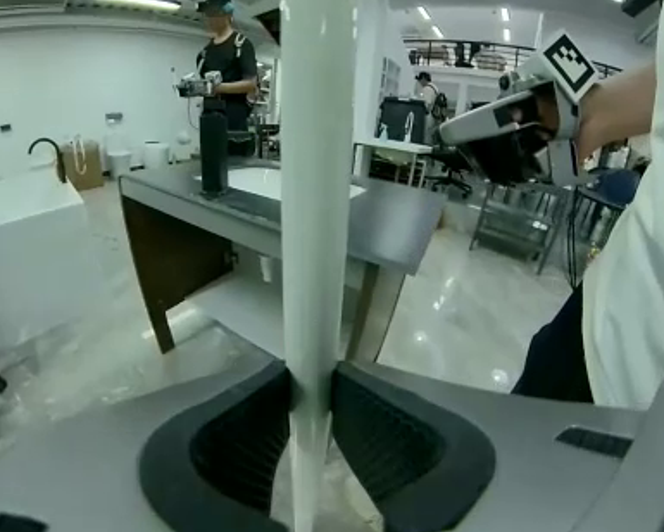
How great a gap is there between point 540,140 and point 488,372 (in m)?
1.171

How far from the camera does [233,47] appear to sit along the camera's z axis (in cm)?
123.9

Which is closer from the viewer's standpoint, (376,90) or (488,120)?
(488,120)

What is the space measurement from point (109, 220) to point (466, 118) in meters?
2.837

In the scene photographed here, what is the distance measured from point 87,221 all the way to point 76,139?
2.900 metres

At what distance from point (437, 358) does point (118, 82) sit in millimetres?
5201

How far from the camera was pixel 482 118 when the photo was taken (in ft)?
0.694

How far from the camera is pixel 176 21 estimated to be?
2.734 m

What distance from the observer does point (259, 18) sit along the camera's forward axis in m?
3.028

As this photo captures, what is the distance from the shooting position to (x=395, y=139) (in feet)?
8.583

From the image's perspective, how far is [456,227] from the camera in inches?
103.67

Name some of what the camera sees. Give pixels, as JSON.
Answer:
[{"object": "white handle", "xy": [316, 57]}, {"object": "broom", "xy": [313, 247]}]

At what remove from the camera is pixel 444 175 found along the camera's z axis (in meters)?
3.014

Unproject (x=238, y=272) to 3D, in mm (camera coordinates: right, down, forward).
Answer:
(-439, 34, 1185)

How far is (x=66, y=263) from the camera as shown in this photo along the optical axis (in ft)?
2.764

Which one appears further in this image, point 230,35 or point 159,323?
point 230,35

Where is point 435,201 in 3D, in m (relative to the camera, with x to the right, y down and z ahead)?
(0.249, -0.151, 0.595)

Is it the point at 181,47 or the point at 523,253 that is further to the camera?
the point at 181,47
